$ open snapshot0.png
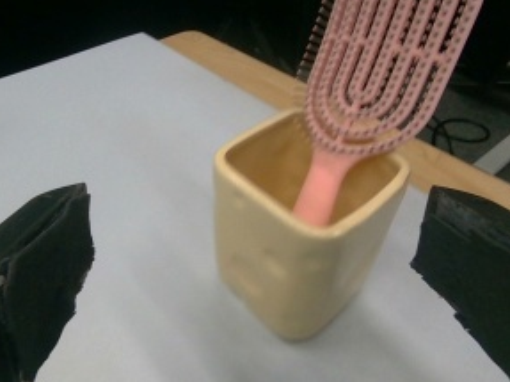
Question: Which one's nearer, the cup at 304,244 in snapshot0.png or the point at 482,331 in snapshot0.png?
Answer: The point at 482,331 in snapshot0.png.

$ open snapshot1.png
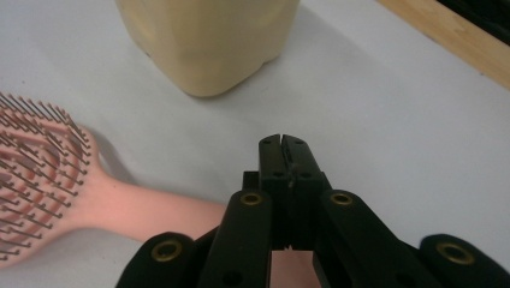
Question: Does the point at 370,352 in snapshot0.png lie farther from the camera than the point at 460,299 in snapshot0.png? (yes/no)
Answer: Yes.

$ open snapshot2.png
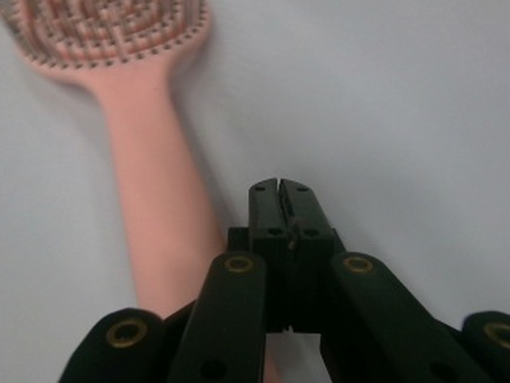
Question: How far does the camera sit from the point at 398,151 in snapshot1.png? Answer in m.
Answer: 0.163 meters.

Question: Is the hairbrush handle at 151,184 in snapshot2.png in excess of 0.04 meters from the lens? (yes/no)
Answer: Yes.

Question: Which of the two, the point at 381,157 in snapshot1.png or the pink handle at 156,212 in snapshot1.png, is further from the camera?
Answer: The point at 381,157 in snapshot1.png.

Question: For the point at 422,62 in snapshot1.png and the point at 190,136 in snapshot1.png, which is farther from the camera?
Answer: The point at 422,62 in snapshot1.png.

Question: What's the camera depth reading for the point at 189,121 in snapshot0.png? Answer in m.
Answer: 0.417 meters.

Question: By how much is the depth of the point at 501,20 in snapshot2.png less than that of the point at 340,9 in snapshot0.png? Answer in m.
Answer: 0.054 meters.

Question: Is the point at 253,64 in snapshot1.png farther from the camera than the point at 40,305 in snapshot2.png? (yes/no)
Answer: Yes.

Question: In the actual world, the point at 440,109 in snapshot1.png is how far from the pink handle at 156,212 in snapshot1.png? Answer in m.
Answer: 0.197 meters.

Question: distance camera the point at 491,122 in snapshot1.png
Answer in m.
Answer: 0.186 meters.

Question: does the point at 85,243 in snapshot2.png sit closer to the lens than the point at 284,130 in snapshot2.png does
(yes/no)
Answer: Yes.

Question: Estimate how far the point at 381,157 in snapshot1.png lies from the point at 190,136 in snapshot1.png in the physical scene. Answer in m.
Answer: 0.115 meters.

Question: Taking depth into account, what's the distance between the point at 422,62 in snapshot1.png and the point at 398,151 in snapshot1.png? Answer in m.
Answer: 0.092 meters.

